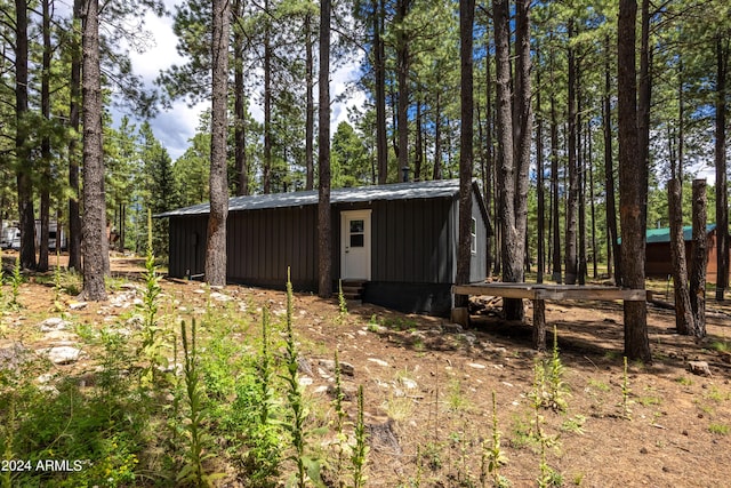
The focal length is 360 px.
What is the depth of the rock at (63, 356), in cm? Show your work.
Edge pixels: (46, 356), (80, 352)
Physical span ~ 35.6 cm
Span in pixels = sqrt((80 - 46)**2 + (356 - 352)**2) = 34 px
Depth = focal length * physical span / span in pixels = 360 * 35.6 / 34 = 376.9 cm
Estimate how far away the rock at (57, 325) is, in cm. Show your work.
Edge pixels: (40, 327), (71, 323)
Physical span ~ 40.0 cm
Span in pixels = sqrt((71 - 40)**2 + (327 - 323)**2) = 31 px
Depth = focal length * physical span / span in pixels = 360 * 40.0 / 31 = 464.5 cm
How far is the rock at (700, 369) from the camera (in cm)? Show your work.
Edge pixels: (687, 368), (710, 369)
Physical span ~ 36.4 cm
Span in pixels = sqrt((710 - 687)**2 + (369 - 368)**2) = 23 px
Depth = focal length * physical span / span in pixels = 360 * 36.4 / 23 = 569.7 cm
